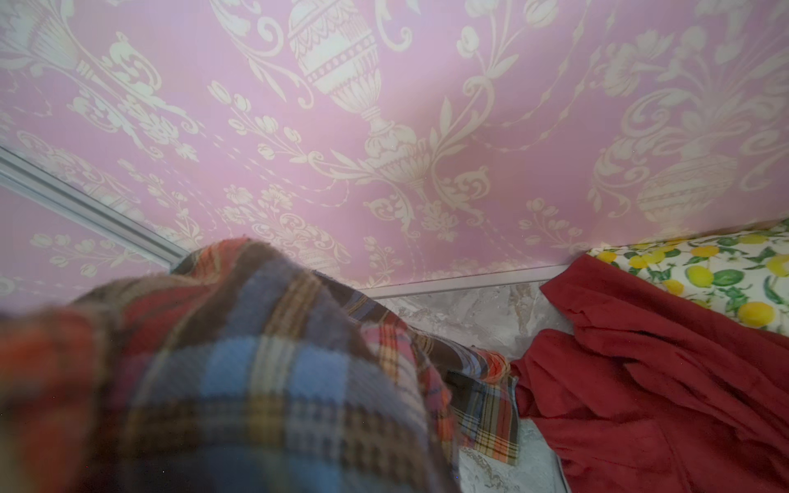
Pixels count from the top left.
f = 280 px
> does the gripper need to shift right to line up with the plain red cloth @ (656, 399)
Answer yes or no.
Yes
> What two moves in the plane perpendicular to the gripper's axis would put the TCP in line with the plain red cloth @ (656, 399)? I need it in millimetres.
Right by 232 millimetres / down by 141 millimetres
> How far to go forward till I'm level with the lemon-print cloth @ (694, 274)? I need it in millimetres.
190 millimetres
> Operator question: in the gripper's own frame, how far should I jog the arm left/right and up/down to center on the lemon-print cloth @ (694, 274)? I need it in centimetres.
Right by 33.0 centimetres / down by 8.1 centimetres
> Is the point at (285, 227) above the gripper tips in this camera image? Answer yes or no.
Yes
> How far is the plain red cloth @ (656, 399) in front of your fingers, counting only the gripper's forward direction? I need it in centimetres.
9.5 centimetres
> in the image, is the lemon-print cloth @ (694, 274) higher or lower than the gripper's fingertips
Higher
